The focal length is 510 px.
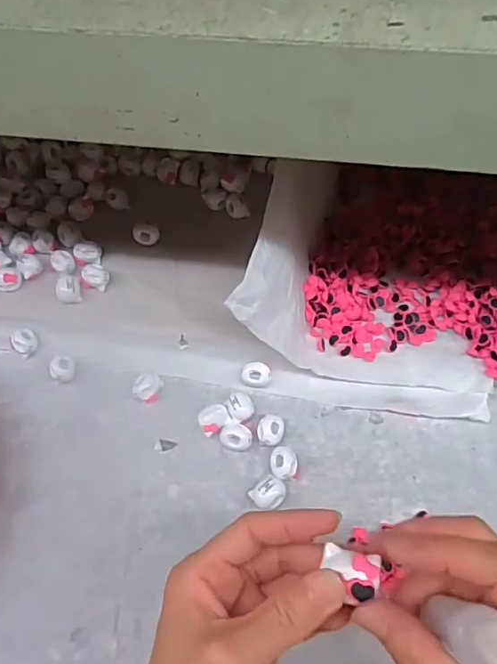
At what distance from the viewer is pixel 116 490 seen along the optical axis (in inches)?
16.02

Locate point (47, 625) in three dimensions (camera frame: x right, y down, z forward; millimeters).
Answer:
(-142, 207, 361)

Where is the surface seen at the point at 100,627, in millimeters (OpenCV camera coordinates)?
(-105, 210, 361)

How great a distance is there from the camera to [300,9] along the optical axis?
224 mm

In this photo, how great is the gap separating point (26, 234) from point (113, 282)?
103 mm

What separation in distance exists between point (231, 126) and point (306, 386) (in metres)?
0.249

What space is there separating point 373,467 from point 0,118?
348mm

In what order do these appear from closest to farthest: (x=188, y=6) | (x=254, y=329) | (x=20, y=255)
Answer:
(x=188, y=6), (x=254, y=329), (x=20, y=255)

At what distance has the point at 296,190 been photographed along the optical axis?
44.4 cm

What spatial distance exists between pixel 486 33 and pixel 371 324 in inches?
10.34

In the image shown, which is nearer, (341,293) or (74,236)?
(341,293)

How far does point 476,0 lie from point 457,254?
28.0 centimetres

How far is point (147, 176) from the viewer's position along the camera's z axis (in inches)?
22.12

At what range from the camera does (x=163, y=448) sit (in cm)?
42.2

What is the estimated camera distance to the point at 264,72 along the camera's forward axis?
0.227 meters

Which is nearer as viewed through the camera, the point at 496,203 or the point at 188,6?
the point at 188,6

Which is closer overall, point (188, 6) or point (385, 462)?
point (188, 6)

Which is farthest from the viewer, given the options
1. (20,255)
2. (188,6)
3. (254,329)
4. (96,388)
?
(20,255)

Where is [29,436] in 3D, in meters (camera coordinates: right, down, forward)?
(-0.184, 0.088, 0.430)

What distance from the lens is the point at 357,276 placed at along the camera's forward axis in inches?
18.47

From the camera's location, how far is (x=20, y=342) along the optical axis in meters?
0.465

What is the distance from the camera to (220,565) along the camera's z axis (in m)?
0.236
